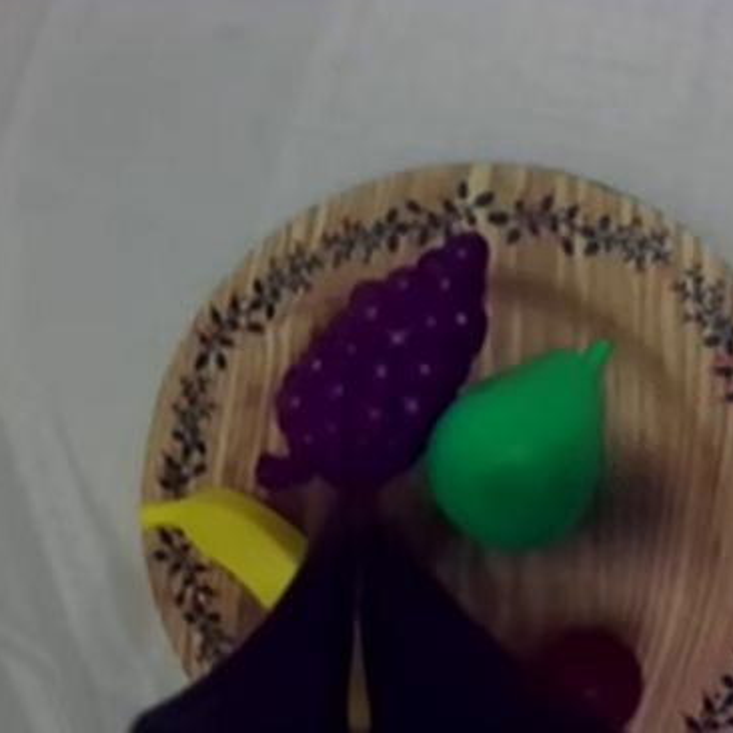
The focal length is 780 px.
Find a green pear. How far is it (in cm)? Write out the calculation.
Pixel: (515, 443)
Edges: (509, 547), (520, 365)
Size in pixels = √((520 - 509)² + (547 - 365)²) = 182 px
Real size ≈ 7.6 cm
Distance from the camera = focal length · real size / size in pixels = 780 · 7.6 / 182 = 32.6 cm
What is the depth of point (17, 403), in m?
0.445
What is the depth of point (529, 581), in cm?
33.6
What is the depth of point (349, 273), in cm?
36.2
